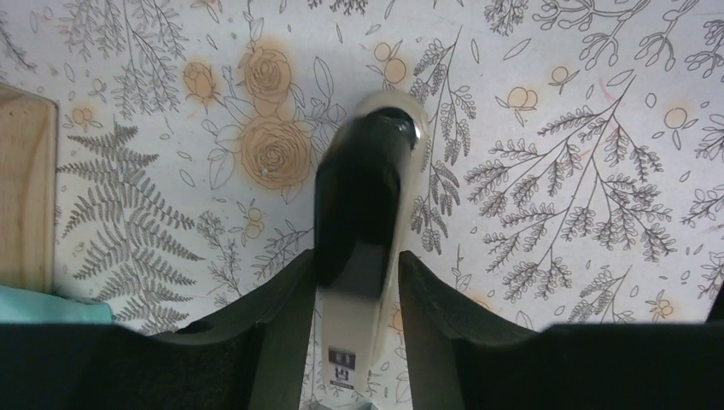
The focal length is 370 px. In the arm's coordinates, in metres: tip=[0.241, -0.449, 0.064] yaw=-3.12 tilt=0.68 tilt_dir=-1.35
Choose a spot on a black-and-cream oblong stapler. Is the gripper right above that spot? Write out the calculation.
Black-and-cream oblong stapler: pixel (359, 196)
Where the gripper would land: (358, 255)
Offset right in the picture ≈ 0.005 m
Offset up in the picture ≈ 0.029 m
Picture right, in the arm's axes = (cos(yaw), sin(yaw)) = (cos(-3.12), sin(-3.12)) = (-1.000, -0.022)
Picture up, in the arm's axes = (-sin(yaw), cos(yaw)) = (0.022, -1.000)
Move = offset right × picture right + offset up × picture up = 0.005 × (-1.000, -0.022) + 0.029 × (0.022, -1.000) = (-0.004, -0.029) m
New position = tip + move = (0.241, -0.449) + (-0.004, -0.029) = (0.237, -0.478) m
Distance to move = √((-0.004)² + (-0.029)²) = 0.029 m
Lined up (within 0.02 m)? 0.029 ≥ 0.02, so no
